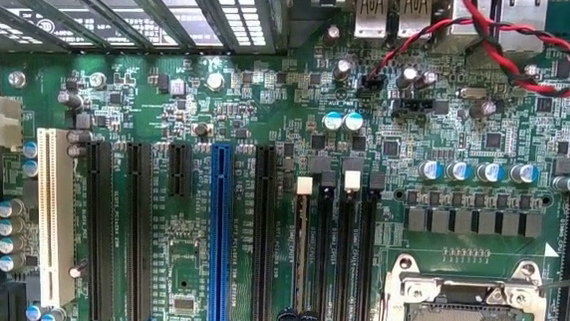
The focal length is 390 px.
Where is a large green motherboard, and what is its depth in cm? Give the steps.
Location: (471, 231)
Opposite edges: (73, 232), (567, 217)
Apparent span = √((567 - 73)² + (232 - 217)²) = 494 px
Real span ≈ 23.7 cm
Depth = focal length × real span / apparent span = 390 × 23.7 / 494 = 18.7 cm
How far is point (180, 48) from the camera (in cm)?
18.1
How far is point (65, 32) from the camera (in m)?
0.165
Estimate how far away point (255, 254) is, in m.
0.185
